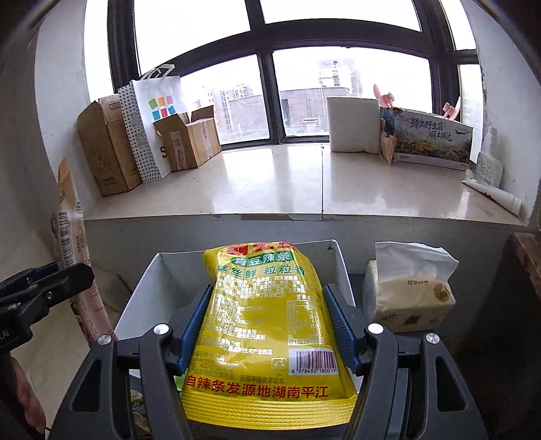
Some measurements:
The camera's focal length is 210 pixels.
distance from the surface at (318, 326) to the surface at (114, 285) is roughly 87 centimeters
distance from the surface at (255, 298) to the surface at (89, 200) is roughly 96 centimeters
distance from the surface at (170, 212) to the surface at (263, 157) is roughly 36 centimeters
